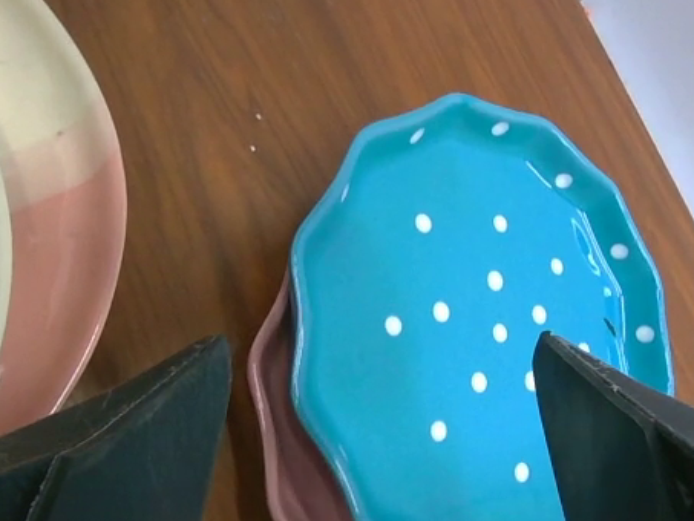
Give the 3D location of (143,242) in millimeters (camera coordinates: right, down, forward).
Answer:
(-73, -6, 222)

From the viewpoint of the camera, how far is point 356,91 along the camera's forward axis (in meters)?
0.303

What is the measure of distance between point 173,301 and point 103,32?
0.112 meters

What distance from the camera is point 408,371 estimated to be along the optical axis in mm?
224

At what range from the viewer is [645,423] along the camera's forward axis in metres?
0.085

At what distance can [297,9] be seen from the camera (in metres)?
0.303

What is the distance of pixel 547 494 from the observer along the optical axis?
9.33 inches

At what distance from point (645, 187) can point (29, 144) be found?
388mm

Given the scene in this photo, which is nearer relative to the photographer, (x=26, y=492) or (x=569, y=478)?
(x=26, y=492)

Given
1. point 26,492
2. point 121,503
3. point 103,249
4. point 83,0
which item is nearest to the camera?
point 26,492

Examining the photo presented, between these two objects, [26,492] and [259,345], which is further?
[259,345]

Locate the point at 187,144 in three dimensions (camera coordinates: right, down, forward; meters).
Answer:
(-0.063, -0.046, 0.245)

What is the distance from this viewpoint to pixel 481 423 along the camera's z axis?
0.234 m

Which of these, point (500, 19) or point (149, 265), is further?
point (500, 19)

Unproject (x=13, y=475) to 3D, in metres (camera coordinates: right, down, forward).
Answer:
(-0.036, 0.023, 0.067)

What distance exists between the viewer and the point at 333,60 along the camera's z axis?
302 mm

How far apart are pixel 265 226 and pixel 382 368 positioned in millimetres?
77

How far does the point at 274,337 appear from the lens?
0.709ft

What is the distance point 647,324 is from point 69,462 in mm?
268

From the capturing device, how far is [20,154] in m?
0.163

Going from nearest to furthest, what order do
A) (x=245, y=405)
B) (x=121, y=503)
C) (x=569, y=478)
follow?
1. (x=121, y=503)
2. (x=569, y=478)
3. (x=245, y=405)

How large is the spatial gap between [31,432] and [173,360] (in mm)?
39

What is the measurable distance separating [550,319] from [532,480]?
70 mm
